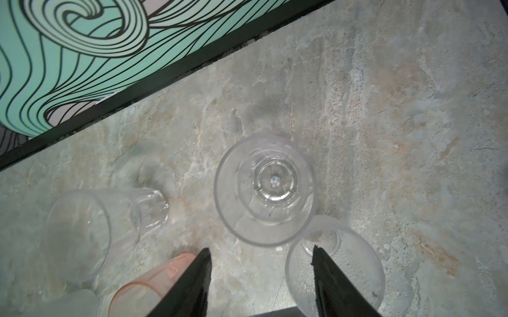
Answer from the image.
In this image, the frosted tumbler at column 113, row 225 sits on the gripper's left.
The approach depth from the fingertips to the frosted tumbler at column 113, row 225 is about 70mm.
